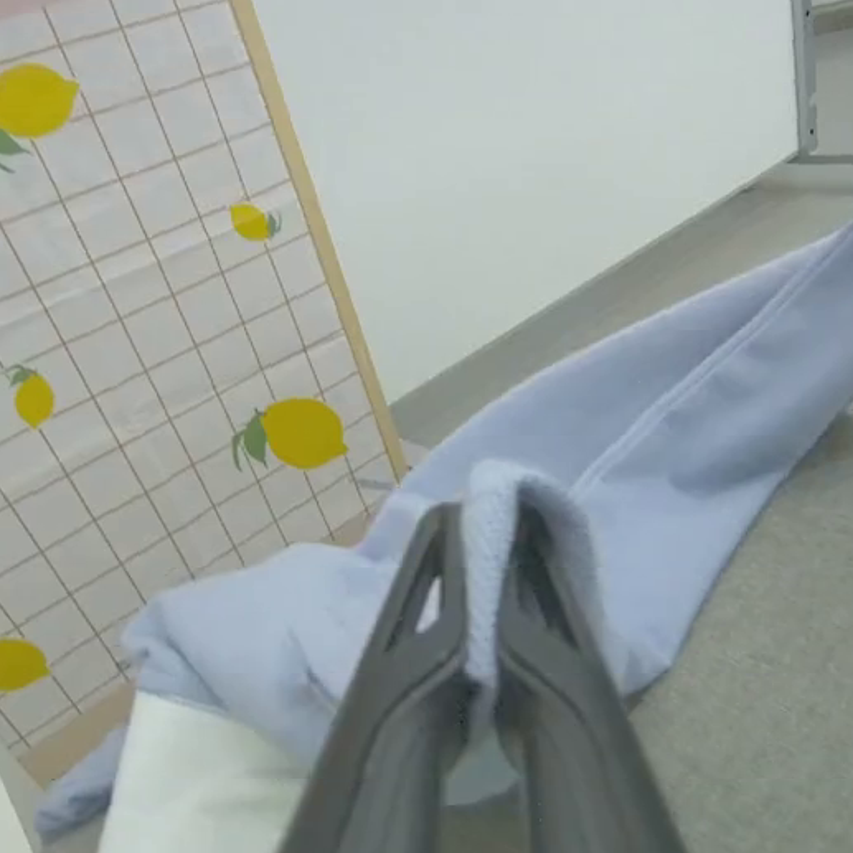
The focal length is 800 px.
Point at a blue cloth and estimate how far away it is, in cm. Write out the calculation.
Position in the image: (649, 438)
Edge pixels: (559, 363), (705, 592)
Apparent size = √((705 − 559)² + (592 − 363)²) = 272 px
True size ≈ 10.7 cm
Depth = focal length × true size / apparent size = 800 × 10.7 / 272 = 31.5 cm
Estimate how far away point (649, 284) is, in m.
1.403
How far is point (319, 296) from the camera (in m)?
0.774
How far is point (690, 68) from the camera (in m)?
1.292
